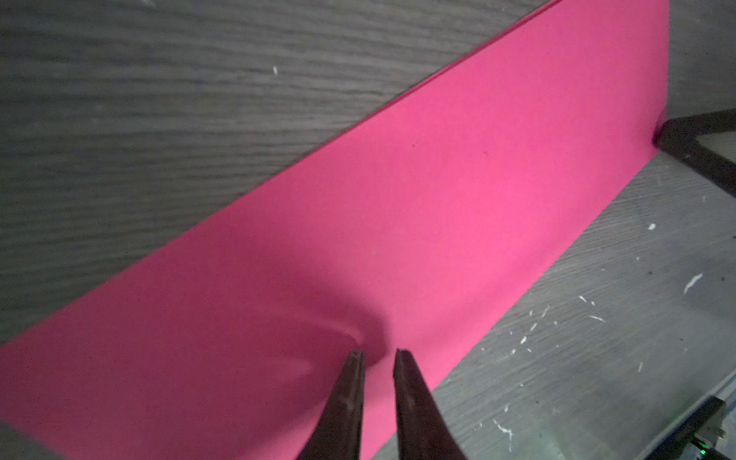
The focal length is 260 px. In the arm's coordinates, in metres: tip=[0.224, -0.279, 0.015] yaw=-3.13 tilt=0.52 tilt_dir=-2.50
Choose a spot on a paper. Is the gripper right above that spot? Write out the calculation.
Paper: pixel (398, 199)
Spot straight below the gripper: (371, 363)
Error right in the image ≈ 0.010 m
Error up in the image ≈ 0.058 m
Image right, in the arm's axes = (cos(yaw), sin(yaw)) = (cos(-3.13), sin(-3.13)) = (-1.000, -0.012)
Image up, in the arm's axes = (-sin(yaw), cos(yaw)) = (0.012, -1.000)
Move = error right × image right + error up × image up = 0.010 × (-1.000, -0.012) + 0.058 × (0.012, -1.000) = (-0.009, -0.058) m
Goal = tip + move = (0.224, -0.279) + (-0.009, -0.058) = (0.215, -0.337) m
Distance to move = √((-0.009)² + (-0.058)²) = 0.059 m
Lined up (within 0.02 m)? 0.059 ≥ 0.02, so no
